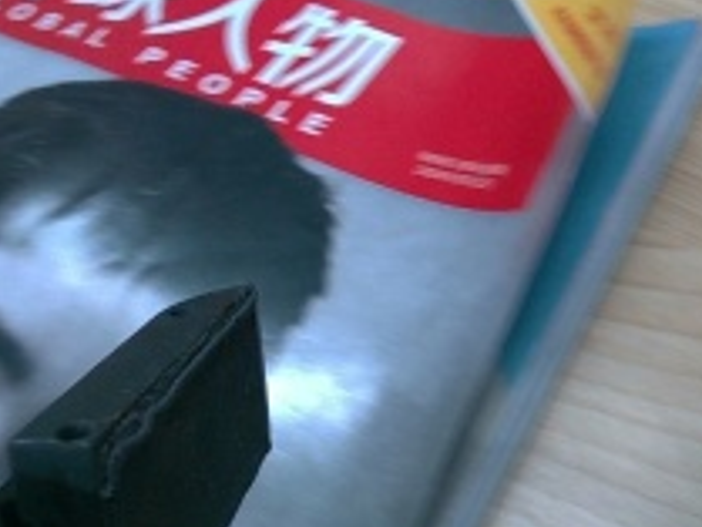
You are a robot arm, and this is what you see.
If you measured from the camera, would the spot at (626, 501) or the magazine located at (337, 189) be closer?

The spot at (626, 501), I think.

Depth to the spot at (102, 159), please. [m]

It's roughly 0.178 m from the lens.

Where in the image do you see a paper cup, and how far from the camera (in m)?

I can't tell, because I don't see any paper cup.

